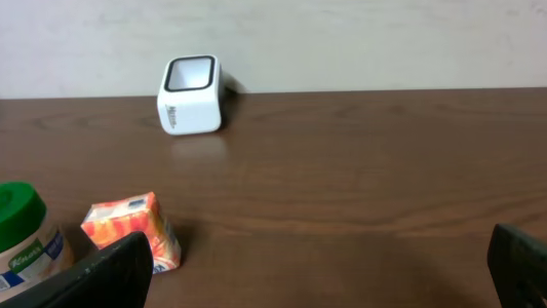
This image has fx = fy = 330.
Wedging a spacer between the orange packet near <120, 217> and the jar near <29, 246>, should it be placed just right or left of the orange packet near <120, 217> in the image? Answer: left
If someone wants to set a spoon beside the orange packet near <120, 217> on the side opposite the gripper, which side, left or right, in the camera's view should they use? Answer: left
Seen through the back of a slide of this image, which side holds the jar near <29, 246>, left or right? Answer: right
